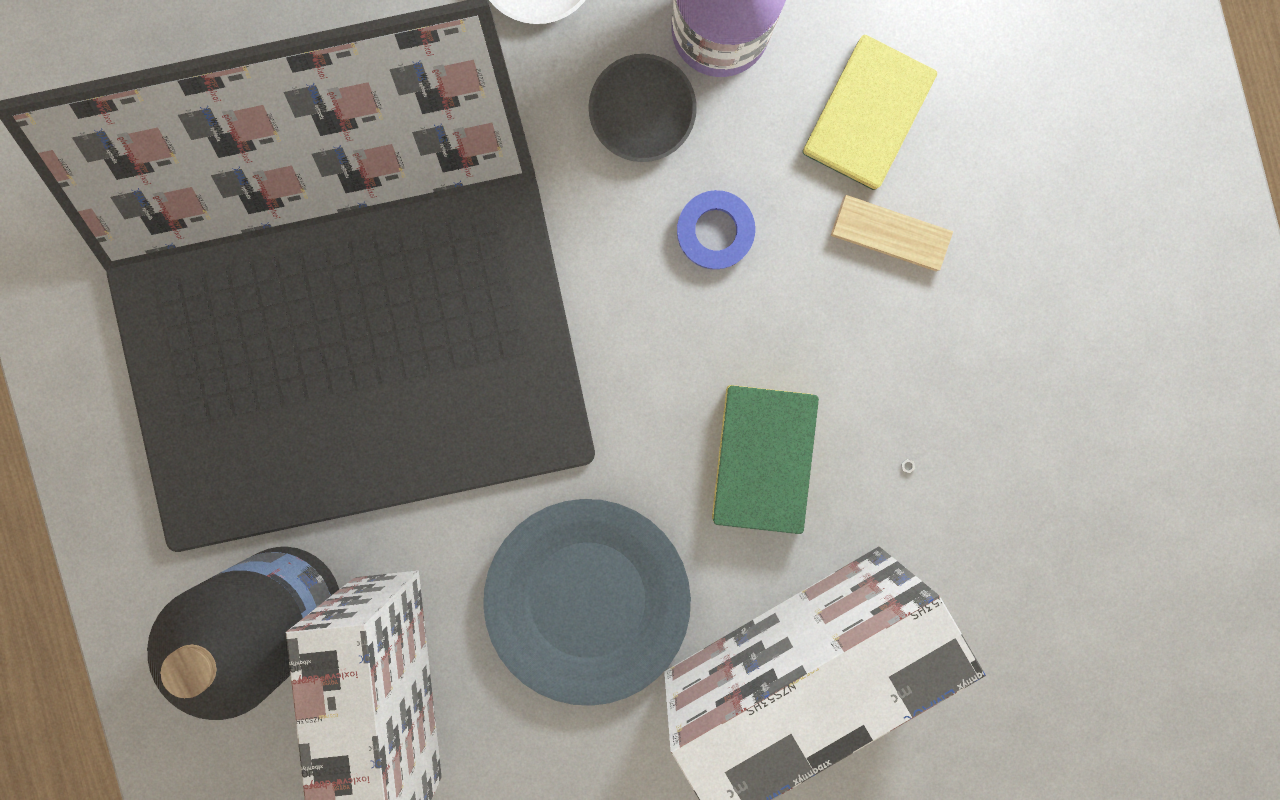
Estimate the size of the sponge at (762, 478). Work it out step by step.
True size ≈ 10.5 cm
Endpoints: (757, 529), (772, 390)
Apparent size = √((772 - 757)² + (529 - 390)²) = 140 px
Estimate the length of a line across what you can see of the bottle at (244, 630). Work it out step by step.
True size ≈ 8.3 cm
Endpoints: (212, 577), (278, 686)
Apparent size = √((278 - 212)² + (686 - 577)²) = 127 px
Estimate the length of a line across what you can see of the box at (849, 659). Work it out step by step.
True size ≈ 19.1 cm
Endpoints: (676, 760), (944, 604)
Apparent size = √((944 - 676)² + (760 - 604)²) = 310 px
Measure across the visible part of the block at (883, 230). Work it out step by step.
True size ≈ 8.6 cm
Endpoints: (838, 215), (946, 251)
Apparent size = √((946 - 838)² + (251 - 215)²) = 114 px
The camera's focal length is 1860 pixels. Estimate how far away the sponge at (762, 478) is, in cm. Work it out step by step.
Depth = focal length × true size / apparent size = 1860 × 10.5 / 140 = 139.5 cm
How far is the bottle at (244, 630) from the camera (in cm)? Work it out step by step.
Depth = focal length × true size / apparent size = 1860 × 8.3 / 127 = 121.6 cm
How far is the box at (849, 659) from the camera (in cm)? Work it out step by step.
Depth = focal length × true size / apparent size = 1860 × 19.1 / 310 = 114.6 cm
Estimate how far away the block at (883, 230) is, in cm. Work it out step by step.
Depth = focal length × true size / apparent size = 1860 × 8.6 / 114 = 140.3 cm
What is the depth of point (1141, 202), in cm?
142.4
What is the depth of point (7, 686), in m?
2.34
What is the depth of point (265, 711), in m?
1.43
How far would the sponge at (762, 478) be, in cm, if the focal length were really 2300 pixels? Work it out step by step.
Depth = focal length × true size / apparent size = 2300 × 10.5 / 140 = 172.5 cm
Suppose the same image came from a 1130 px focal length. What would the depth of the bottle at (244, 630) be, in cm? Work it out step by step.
Depth = focal length × true size / apparent size = 1130 × 8.3 / 127 = 73.9 cm
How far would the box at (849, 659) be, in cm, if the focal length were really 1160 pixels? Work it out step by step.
Depth = focal length × true size / apparent size = 1160 × 19.1 / 310 = 71.5 cm
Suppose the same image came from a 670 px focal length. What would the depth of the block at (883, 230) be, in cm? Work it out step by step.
Depth = focal length × true size / apparent size = 670 × 8.6 / 114 = 50.5 cm
